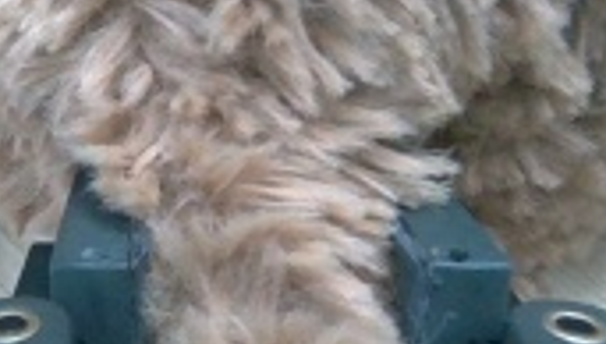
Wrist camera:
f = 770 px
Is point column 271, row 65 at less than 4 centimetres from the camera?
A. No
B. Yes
A.
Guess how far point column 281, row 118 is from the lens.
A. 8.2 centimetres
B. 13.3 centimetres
A.
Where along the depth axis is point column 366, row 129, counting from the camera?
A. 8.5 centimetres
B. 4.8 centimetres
A.
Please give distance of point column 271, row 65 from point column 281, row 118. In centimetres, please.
0.6 centimetres
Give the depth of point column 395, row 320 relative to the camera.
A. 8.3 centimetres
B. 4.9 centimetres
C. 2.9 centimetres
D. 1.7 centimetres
A.
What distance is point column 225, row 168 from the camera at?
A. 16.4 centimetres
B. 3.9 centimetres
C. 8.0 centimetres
C.
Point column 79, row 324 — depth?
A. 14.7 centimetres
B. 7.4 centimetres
B.
